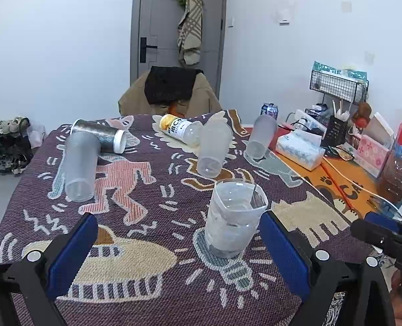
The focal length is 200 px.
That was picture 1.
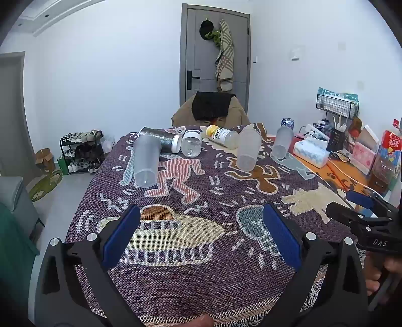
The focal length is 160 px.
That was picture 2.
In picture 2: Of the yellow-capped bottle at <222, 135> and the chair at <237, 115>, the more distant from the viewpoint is the chair.
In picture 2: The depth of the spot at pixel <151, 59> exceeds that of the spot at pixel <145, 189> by 109cm.
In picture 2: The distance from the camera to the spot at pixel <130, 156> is 49cm.
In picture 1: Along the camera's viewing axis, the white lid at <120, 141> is 46cm out.
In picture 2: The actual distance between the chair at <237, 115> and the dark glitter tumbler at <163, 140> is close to 70cm.
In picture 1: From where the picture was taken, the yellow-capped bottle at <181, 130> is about 56cm away.
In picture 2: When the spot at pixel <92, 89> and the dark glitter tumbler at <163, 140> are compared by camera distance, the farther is the spot at pixel <92, 89>.
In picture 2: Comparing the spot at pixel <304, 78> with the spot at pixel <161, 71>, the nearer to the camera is the spot at pixel <304, 78>.
